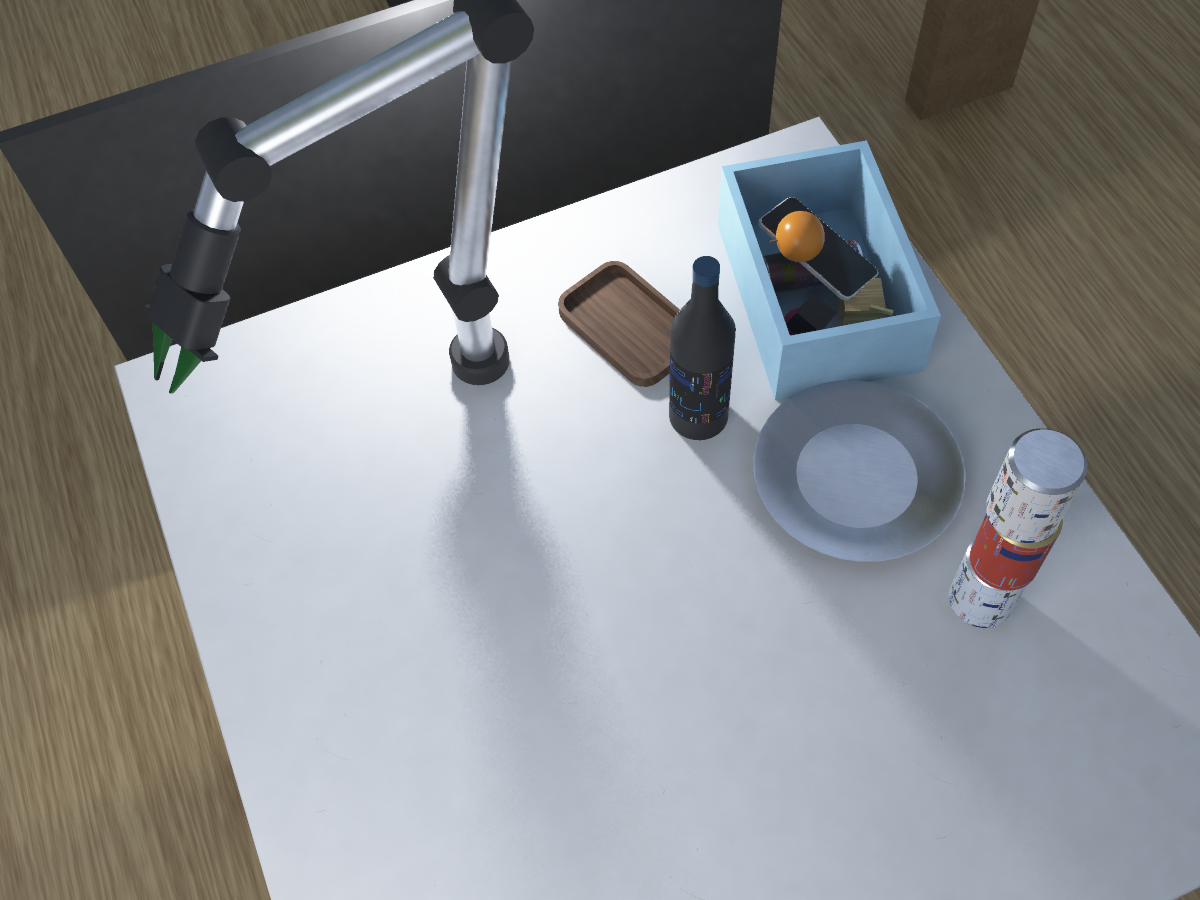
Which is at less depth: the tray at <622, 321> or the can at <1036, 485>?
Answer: I'd say the can.
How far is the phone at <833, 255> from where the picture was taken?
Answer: Estimated at 1.73 m.
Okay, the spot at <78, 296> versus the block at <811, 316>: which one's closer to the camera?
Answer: The block at <811, 316> is the nearer one.
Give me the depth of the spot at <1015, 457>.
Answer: Roughly 1.27 m from the viewpoint.
